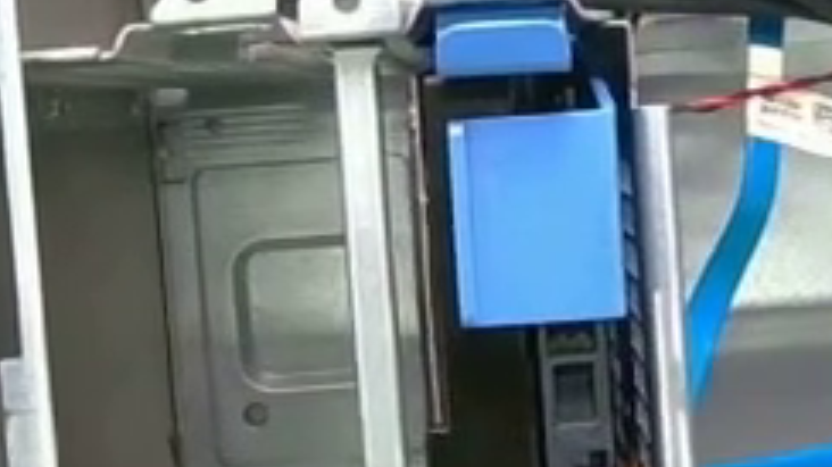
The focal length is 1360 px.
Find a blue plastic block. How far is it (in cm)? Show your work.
Pixel: (537, 209)
Edges: (531, 118), (543, 322)
Span in pixels = √((543 - 531)² + (322 - 118)²) = 204 px
True span ≈ 2.5 cm
Distance from the camera = focal length · true span / span in pixels = 1360 · 2.5 / 204 = 16.7 cm
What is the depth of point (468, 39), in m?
0.163
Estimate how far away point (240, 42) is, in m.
0.179
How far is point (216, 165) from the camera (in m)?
0.319
